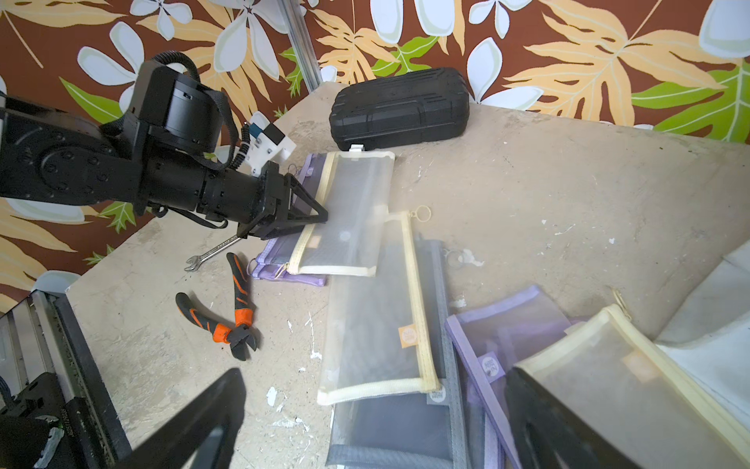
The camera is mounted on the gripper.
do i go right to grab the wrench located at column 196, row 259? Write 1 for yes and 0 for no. 0
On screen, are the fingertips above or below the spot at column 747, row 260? below
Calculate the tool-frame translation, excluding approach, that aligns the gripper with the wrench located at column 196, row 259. 28.9 cm to the left, 13.7 cm down
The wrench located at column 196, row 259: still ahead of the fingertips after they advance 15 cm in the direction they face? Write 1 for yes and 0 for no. 1
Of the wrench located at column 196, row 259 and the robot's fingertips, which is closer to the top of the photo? the wrench located at column 196, row 259
